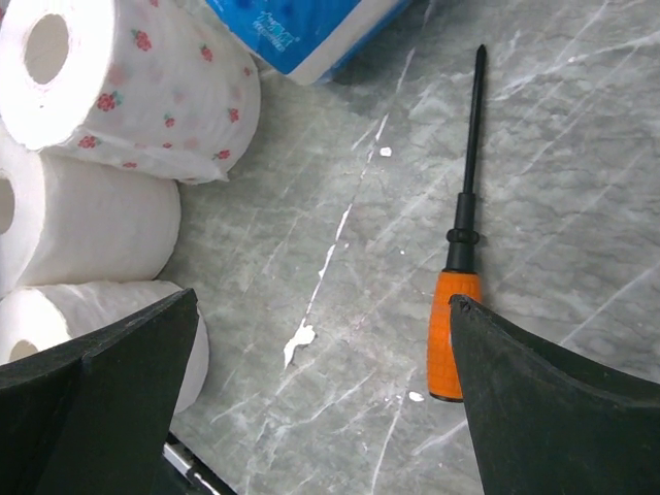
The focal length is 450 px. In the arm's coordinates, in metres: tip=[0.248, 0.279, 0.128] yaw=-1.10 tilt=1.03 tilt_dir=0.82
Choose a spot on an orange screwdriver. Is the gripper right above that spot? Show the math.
Orange screwdriver: pixel (458, 277)
Going straight down, the gripper lands at: (433, 291)
Gap right in the image: about 0.020 m
Gap up in the image: about 0.007 m
Image right, in the arm's axes = (cos(yaw), sin(yaw)) = (cos(-1.10), sin(-1.10)) = (0.454, -0.891)
Image up, in the arm's axes = (-sin(yaw), cos(yaw)) = (0.891, 0.454)
Move = gap right * image right + gap up * image up = 0.020 * (0.454, -0.891) + 0.007 * (0.891, 0.454) = (0.015, -0.015) m
Target = tip + move = (0.248, 0.279) + (0.015, -0.015) = (0.263, 0.264) m
Length of the move = sqrt(0.015^2 + (-0.015)^2) = 0.021 m
Lined up (within 0.02 m)? 0.021 >= 0.02, so no
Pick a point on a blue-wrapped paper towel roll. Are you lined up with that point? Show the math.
Blue-wrapped paper towel roll: pixel (305, 35)
Going straight down, the gripper lands at: (433, 291)
Gap right in the image: about -0.035 m
Gap up in the image: about 0.122 m
Image right, in the arm's axes = (cos(yaw), sin(yaw)) = (cos(-1.10), sin(-1.10)) = (0.454, -0.891)
Image up, in the arm's axes = (-sin(yaw), cos(yaw)) = (0.891, 0.454)
Move = gap right * image right + gap up * image up = -0.035 * (0.454, -0.891) + 0.122 * (0.891, 0.454) = (0.093, 0.087) m
Target = tip + move = (0.248, 0.279) + (0.093, 0.087) = (0.341, 0.366) m
Length of the move = sqrt(0.093^2 + 0.087^2) = 0.127 m
Lined up (within 0.02 m)? 0.127 >= 0.02, so no
